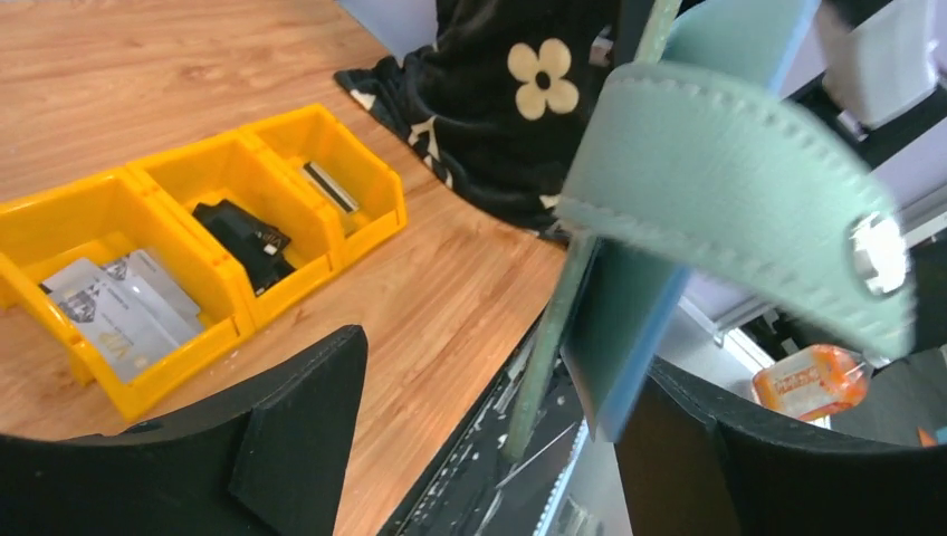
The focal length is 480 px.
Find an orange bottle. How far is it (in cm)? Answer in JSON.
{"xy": [813, 384], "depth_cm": 76.2}
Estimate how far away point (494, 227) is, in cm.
75.5
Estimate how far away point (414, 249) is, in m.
0.65
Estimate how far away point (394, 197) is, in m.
0.60
